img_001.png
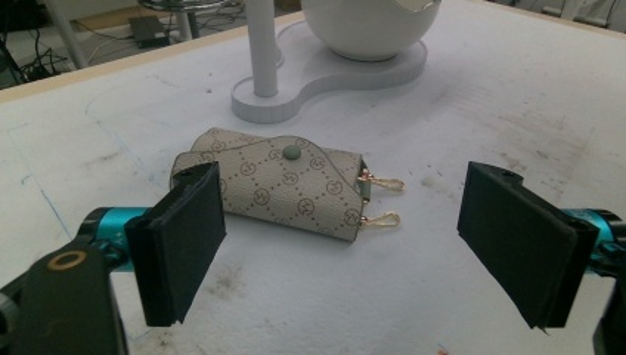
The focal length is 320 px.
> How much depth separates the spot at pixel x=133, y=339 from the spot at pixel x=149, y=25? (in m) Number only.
2.025
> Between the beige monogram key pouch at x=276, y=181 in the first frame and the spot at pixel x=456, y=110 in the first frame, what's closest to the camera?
beige monogram key pouch at x=276, y=181 in the first frame
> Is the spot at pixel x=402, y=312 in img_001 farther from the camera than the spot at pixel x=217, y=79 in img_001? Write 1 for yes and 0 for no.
0
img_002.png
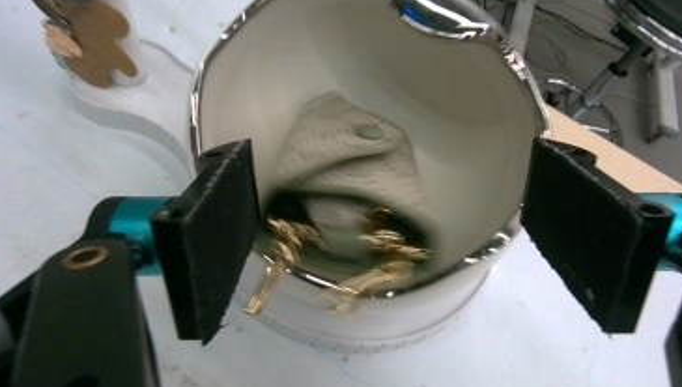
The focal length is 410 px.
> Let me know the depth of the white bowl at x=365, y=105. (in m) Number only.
0.200
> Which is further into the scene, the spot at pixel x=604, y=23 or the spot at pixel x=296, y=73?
spot at pixel x=604, y=23
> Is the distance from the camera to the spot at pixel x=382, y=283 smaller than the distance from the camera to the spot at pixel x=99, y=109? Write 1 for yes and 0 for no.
1
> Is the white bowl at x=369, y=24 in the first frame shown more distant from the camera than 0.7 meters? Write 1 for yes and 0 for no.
0
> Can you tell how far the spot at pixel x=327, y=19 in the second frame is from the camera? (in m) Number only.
0.173
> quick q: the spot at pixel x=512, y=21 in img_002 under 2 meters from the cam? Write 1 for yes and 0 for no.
1
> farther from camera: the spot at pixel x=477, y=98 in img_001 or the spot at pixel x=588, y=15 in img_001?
spot at pixel x=588, y=15 in img_001
